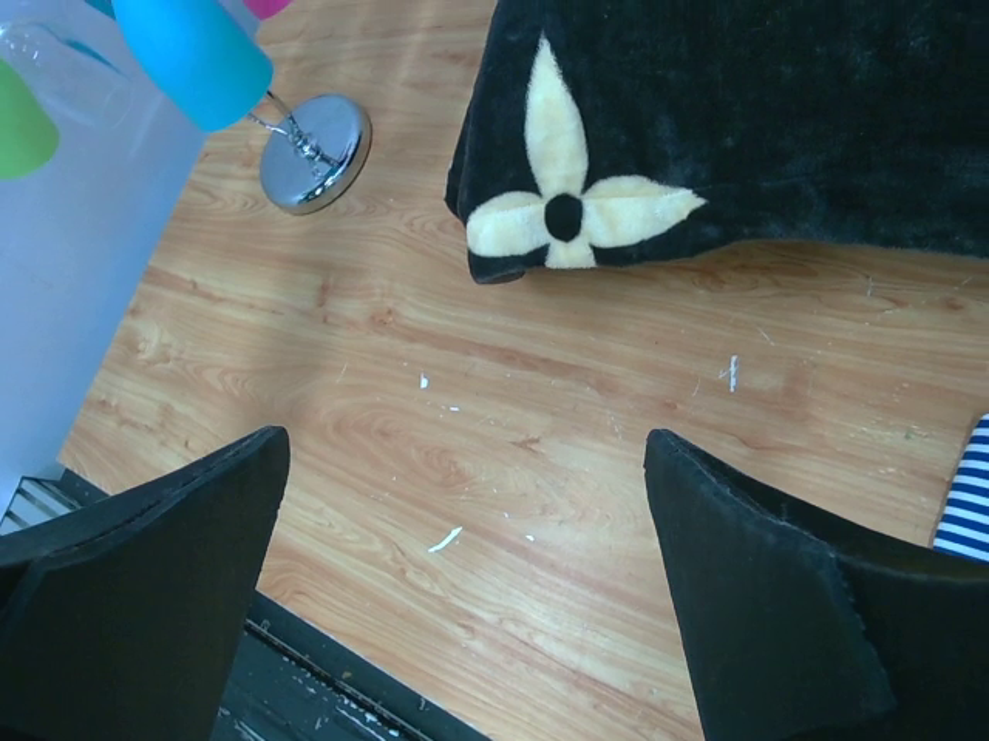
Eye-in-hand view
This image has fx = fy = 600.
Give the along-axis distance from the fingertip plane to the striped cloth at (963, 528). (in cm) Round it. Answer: Around 6cm
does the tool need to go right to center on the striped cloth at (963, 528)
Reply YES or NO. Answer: YES
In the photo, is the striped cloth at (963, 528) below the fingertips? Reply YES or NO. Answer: YES
